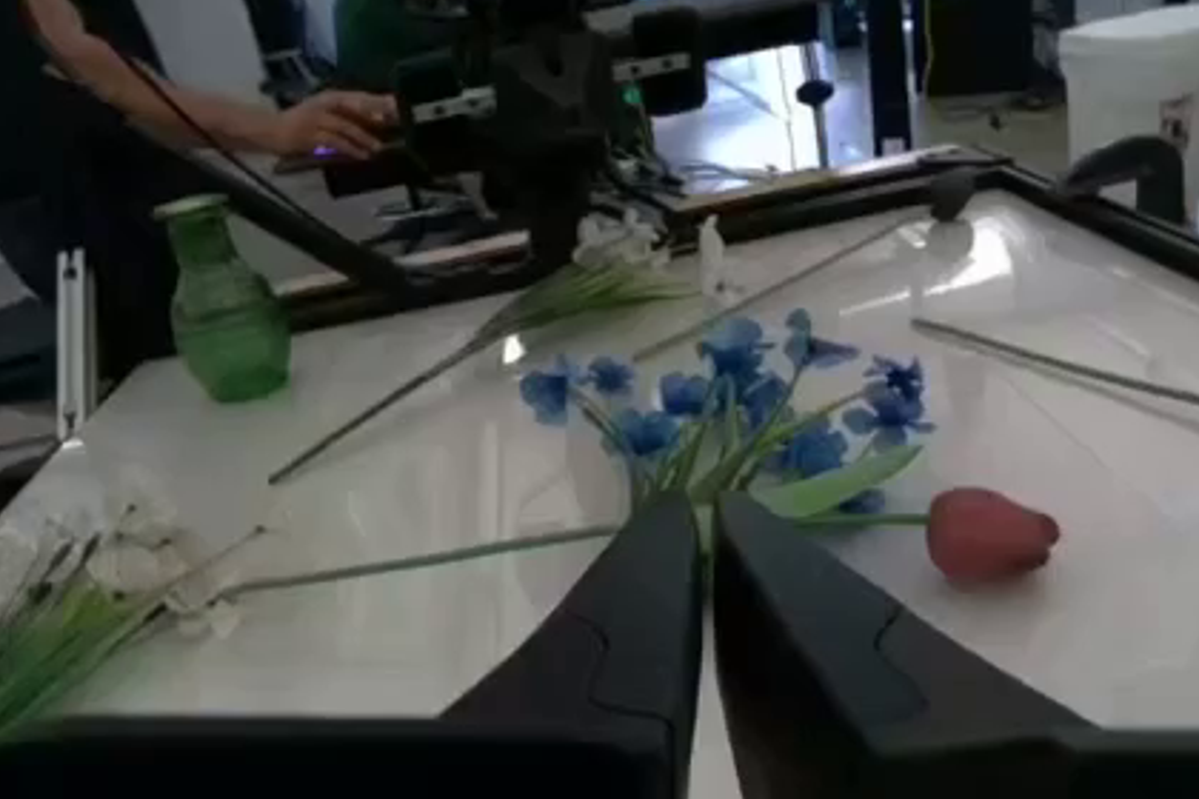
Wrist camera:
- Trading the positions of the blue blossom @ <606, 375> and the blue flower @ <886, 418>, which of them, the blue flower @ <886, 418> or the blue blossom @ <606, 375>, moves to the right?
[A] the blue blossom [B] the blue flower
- [A]
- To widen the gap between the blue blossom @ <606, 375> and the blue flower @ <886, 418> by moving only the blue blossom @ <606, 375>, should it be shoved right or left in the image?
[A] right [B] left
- [B]
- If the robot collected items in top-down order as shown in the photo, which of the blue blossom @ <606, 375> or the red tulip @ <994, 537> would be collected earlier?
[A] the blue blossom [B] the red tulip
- [A]
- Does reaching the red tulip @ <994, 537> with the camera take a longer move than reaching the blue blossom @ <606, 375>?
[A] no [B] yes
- [A]
